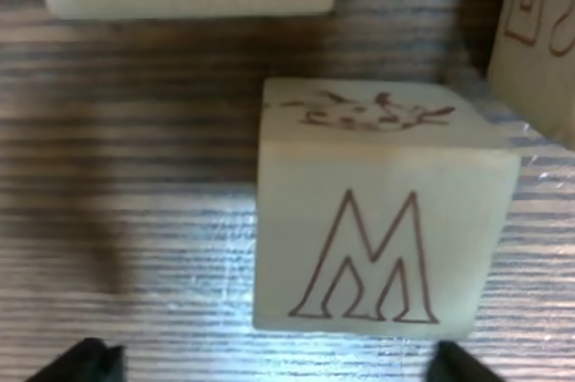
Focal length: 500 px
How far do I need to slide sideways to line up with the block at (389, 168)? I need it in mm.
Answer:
right by 17
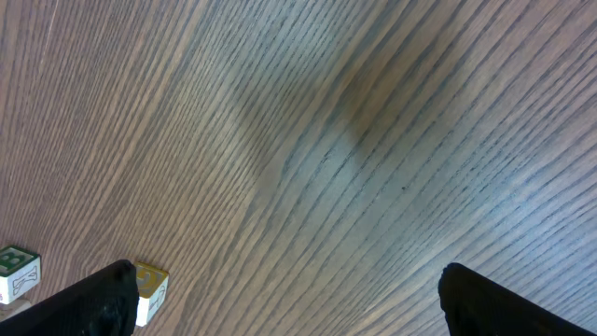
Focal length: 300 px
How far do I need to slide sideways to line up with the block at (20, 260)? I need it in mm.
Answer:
left by 239
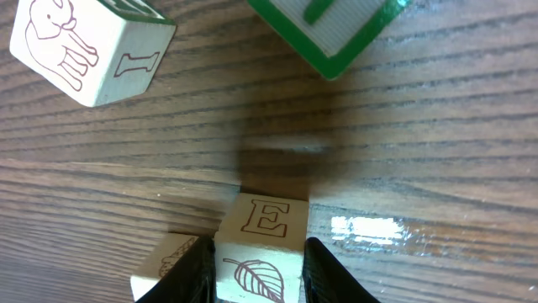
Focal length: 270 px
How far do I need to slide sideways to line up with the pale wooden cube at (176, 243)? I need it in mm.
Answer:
left by 42
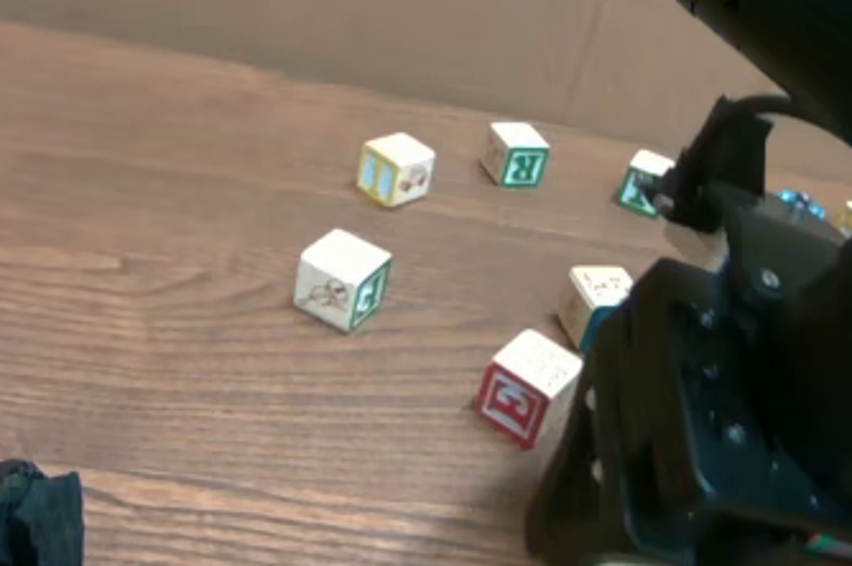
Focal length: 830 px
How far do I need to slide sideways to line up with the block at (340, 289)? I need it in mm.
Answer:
left by 51
